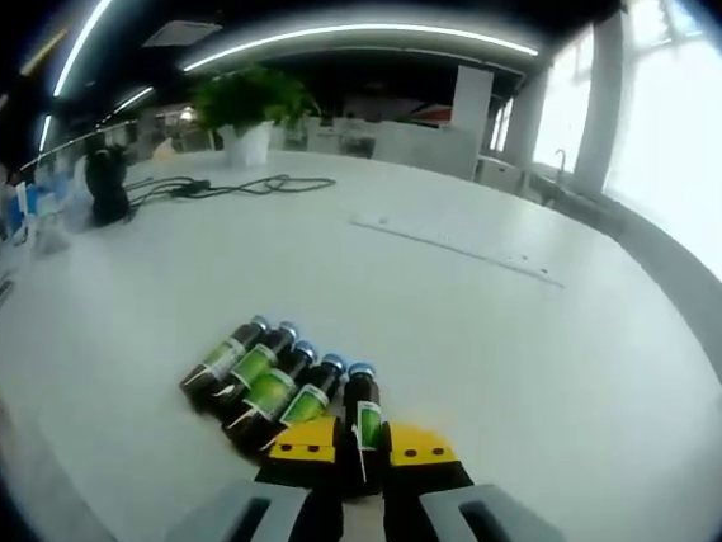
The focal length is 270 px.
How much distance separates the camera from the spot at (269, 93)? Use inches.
22 in
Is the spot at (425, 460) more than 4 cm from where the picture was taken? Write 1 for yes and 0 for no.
1
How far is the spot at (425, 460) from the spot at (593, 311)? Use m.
0.30 m
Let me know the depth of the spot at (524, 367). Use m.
0.16 m
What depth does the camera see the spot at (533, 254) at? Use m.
0.34 m
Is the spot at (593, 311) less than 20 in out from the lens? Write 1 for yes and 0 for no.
1
